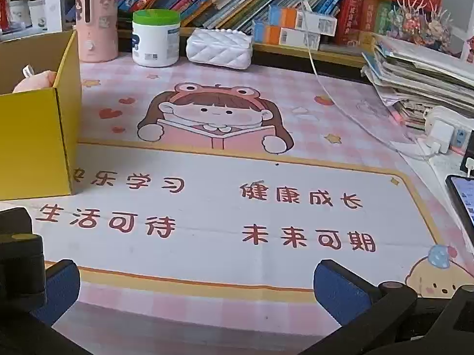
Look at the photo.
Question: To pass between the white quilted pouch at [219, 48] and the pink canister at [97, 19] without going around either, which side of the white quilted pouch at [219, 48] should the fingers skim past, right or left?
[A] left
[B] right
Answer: A

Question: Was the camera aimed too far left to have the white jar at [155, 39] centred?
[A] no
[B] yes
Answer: A

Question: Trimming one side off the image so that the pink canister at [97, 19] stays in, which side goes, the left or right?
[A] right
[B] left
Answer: A

